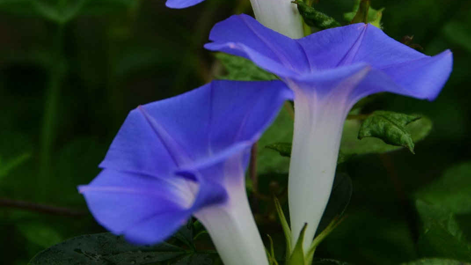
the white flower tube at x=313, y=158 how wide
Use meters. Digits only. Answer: 0.011
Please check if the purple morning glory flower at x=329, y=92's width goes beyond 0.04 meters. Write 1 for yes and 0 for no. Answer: 1
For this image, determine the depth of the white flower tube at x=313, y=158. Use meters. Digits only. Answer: 0.241
